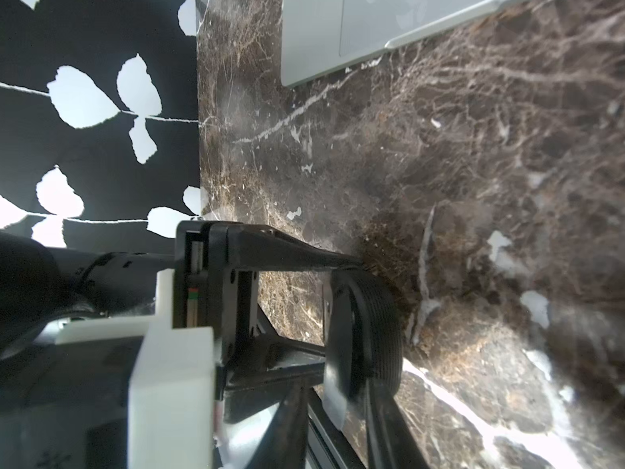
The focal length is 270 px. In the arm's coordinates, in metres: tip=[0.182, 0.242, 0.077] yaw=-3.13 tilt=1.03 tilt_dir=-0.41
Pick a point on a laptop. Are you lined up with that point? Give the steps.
Laptop: at (341, 26)
Going straight down, the gripper lands at: (335, 389)
Offset right in the image ≈ -0.078 m (measured parallel to the ground, though from here the point appears right of the landing spot)
Offset up in the image ≈ 0.168 m
Image right, in the arm's axes = (cos(yaw), sin(yaw)) = (cos(-3.13), sin(-3.13)) = (-1.000, -0.012)
Image up, in the arm's axes = (-sin(yaw), cos(yaw)) = (0.012, -1.000)
Move = offset right × image right + offset up × image up = -0.078 × (-1.000, -0.012) + 0.168 × (0.012, -1.000) = (0.080, -0.167) m
New position = tip + move = (0.182, 0.242) + (0.080, -0.167) = (0.262, 0.075) m
Distance to move = √(0.080² + (-0.167)²) = 0.185 m
Lined up (within 0.02 m)? 0.185 ≥ 0.02, so no
